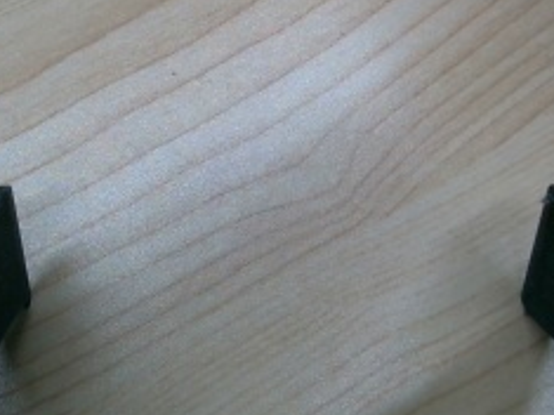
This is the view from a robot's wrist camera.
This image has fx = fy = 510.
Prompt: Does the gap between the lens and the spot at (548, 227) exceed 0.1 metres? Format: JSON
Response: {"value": false}

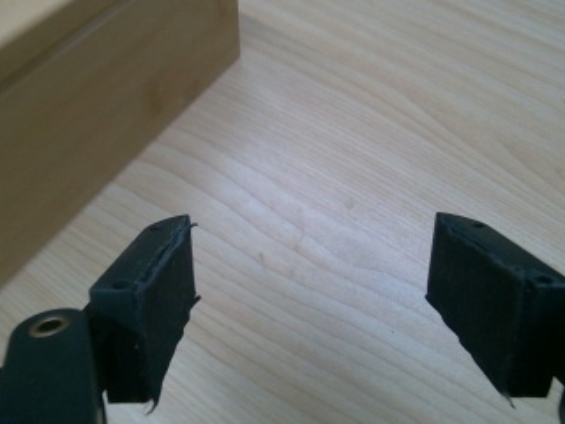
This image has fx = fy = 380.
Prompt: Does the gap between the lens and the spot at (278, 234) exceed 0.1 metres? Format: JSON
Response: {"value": true}

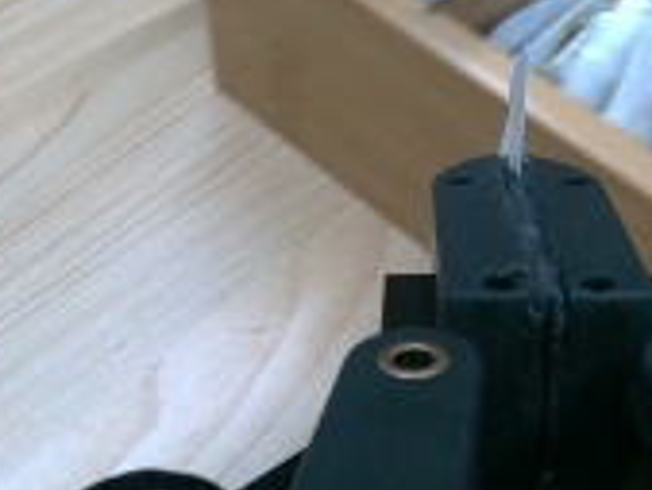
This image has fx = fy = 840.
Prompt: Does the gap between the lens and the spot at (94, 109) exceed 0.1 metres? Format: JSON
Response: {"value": true}

